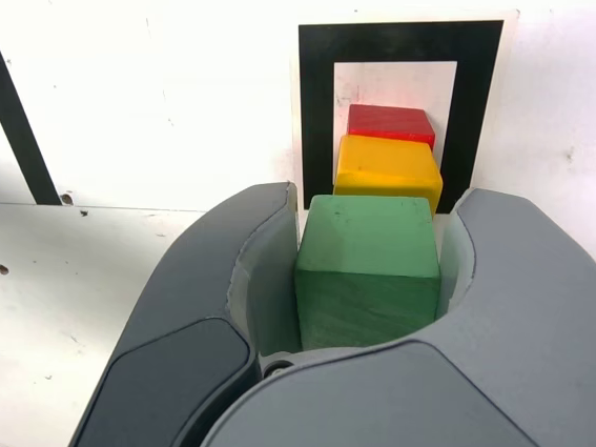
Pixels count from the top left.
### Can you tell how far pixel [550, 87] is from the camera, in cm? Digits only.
20.6

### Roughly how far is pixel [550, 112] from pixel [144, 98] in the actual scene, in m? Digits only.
0.221

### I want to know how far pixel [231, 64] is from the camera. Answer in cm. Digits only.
21.9

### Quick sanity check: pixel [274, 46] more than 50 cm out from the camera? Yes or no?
No.

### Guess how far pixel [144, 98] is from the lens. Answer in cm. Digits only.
23.5

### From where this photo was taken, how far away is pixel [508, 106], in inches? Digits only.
8.4

